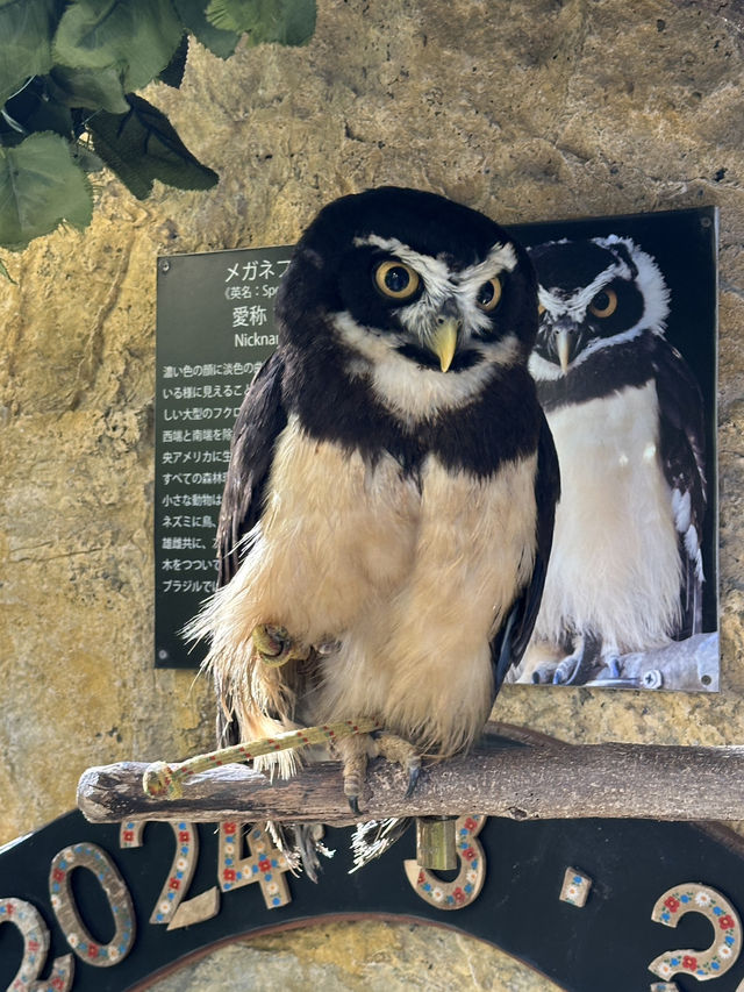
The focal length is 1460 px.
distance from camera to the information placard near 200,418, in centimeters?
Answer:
98.6 cm
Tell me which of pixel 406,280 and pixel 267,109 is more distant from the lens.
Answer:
pixel 267,109
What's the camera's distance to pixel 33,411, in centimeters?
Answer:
103.3 cm
